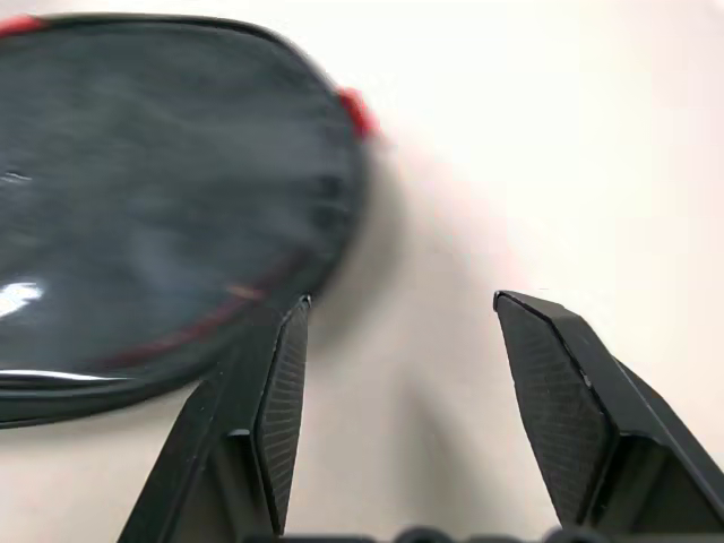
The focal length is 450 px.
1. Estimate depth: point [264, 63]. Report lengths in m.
It's roughly 0.206 meters from the lens.
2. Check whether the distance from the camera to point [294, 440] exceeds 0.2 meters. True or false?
False.
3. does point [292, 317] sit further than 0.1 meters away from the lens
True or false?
False.
